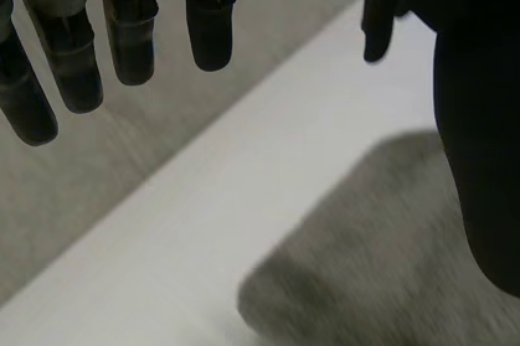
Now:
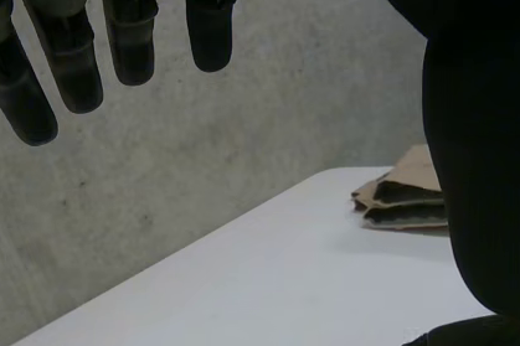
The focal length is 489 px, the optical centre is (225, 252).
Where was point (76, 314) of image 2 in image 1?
[176, 160]
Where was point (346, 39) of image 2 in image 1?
out of view
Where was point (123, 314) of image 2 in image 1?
[218, 148]
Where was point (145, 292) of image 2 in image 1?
[237, 124]
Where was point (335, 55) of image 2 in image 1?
out of view
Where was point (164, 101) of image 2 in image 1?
out of view
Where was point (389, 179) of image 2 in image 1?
out of view
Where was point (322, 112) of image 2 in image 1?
out of view
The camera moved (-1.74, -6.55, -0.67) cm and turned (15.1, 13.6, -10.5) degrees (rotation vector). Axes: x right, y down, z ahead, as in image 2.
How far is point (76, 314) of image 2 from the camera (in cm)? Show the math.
Same point in image 1: (176, 160)
Lens distortion: small
Without the rotation = (176, 160) rotated by (-15.1, -13.6, 10.5) degrees = (62, 270)
Parallax in y = 270 - 314 = -44 px
Pixels from centre = 270 - 252 = 18 px
Depth = (focal length · move down - pixels from centre · move ahead) / parallax = (489 · (-6.55) - 18 · (-0.67)) / (-44) = (-3202.95 - (-12.06)) / (-44) = -3190.89 / (-44) = 72.5 cm
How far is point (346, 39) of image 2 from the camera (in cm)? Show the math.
Same point in image 1: out of view, so can't triangulate
Depth by eye ≈ 104.5 cm
